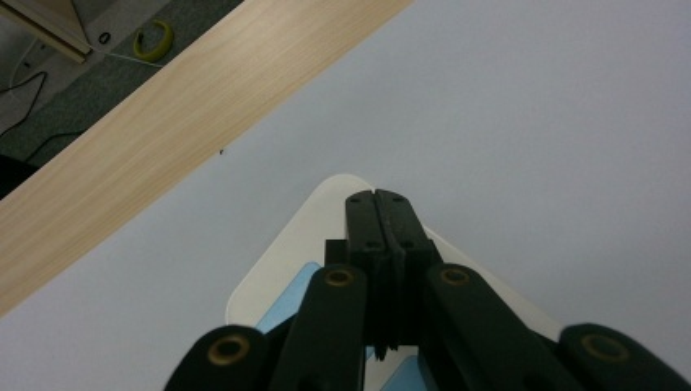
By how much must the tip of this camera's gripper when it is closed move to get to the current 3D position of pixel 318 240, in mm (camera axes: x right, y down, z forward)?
(-19, 7, 5)

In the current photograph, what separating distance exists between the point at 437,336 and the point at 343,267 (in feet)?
0.076

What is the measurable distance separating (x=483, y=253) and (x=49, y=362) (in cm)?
21.0

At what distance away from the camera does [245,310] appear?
120mm

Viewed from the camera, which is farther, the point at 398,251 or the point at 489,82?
the point at 489,82

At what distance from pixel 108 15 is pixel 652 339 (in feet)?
5.547

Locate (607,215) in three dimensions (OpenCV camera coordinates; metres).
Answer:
(0.091, 0.007, 0.122)

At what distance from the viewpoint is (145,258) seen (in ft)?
0.567

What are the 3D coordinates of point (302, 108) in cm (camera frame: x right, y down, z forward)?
(-2.1, -4.2, 16.9)

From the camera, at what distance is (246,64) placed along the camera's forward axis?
0.707 feet

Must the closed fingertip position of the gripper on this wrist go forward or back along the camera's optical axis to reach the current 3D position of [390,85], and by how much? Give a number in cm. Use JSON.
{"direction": "forward", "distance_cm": 4.5}

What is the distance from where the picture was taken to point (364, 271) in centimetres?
7.9

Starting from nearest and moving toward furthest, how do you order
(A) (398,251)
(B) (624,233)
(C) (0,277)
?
(A) (398,251) → (B) (624,233) → (C) (0,277)

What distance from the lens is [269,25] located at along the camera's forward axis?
219 mm

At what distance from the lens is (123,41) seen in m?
1.231

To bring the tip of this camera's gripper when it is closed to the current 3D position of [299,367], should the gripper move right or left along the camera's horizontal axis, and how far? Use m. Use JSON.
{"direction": "left", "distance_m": 0.016}

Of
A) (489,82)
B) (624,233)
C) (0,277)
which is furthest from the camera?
(0,277)

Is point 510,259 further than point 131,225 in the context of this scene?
No

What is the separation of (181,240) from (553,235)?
0.159 m

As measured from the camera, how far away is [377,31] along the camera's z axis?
0.553 feet

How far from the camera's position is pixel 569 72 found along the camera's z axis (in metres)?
0.138

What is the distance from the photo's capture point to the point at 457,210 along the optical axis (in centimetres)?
13.7

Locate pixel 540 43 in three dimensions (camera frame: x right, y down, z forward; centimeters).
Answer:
(8.0, -6.3, 14.4)

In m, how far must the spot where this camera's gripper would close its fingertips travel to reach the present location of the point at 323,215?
0.018

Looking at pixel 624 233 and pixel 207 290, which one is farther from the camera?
pixel 207 290

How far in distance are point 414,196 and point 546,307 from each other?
60mm

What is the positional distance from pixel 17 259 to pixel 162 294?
140mm
